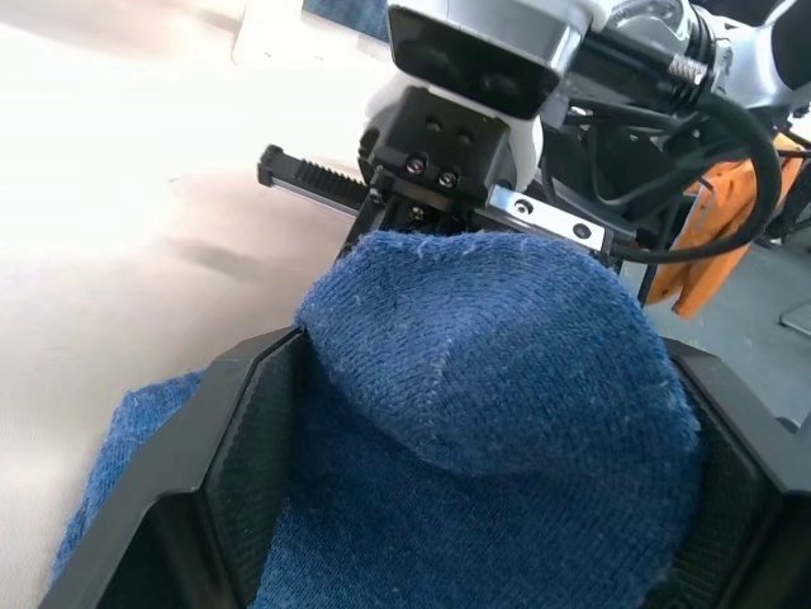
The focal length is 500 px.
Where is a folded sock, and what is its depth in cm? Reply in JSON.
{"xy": [483, 382], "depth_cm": 7.4}
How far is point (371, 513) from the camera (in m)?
0.088
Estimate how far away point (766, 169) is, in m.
0.138
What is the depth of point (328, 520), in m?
0.090
